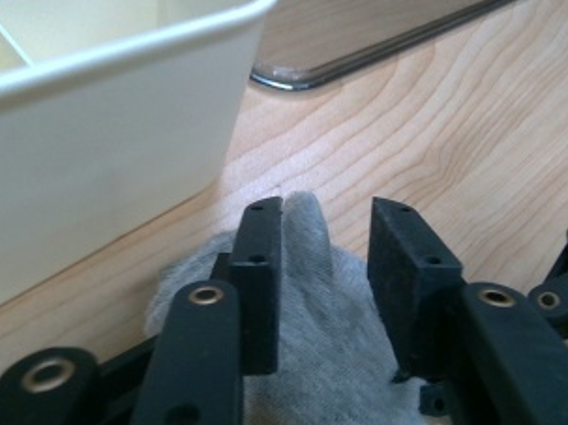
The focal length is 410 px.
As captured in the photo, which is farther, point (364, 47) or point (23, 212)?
point (364, 47)

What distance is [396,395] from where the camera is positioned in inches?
4.22

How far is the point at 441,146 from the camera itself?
197mm

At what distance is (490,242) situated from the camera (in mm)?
171

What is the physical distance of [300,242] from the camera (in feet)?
0.452

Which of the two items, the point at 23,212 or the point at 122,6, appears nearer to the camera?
the point at 23,212

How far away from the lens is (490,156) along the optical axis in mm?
201

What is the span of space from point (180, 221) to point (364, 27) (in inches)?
6.60

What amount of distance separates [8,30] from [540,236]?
8.48 inches

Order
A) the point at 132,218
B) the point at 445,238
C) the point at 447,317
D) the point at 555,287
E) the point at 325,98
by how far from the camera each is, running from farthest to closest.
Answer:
the point at 325,98, the point at 445,238, the point at 132,218, the point at 555,287, the point at 447,317

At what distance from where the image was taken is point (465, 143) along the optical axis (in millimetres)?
203

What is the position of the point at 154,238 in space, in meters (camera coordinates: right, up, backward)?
(-0.044, -0.009, -0.138)

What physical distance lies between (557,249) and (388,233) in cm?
13.6

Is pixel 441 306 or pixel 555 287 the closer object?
pixel 441 306

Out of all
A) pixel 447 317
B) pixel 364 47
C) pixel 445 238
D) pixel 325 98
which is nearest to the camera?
pixel 447 317

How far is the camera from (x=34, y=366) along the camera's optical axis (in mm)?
56

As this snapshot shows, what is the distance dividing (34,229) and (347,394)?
0.087 metres

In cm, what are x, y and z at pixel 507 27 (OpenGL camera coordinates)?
(15.7, 13.1, -28.1)

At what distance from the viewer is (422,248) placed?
7.7 cm

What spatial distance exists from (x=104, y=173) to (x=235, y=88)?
41 mm

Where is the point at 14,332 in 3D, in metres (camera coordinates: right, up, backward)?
(-0.076, -0.034, -0.114)

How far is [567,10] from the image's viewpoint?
1.053 feet

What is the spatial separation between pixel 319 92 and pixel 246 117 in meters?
0.042
